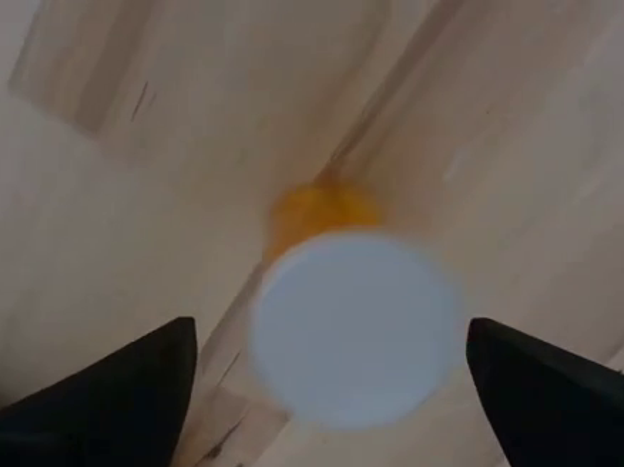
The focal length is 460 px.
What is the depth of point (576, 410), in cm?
7.2
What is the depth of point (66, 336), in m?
0.17
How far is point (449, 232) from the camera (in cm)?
15.8
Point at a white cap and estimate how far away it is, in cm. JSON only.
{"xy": [355, 336], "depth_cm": 9.5}
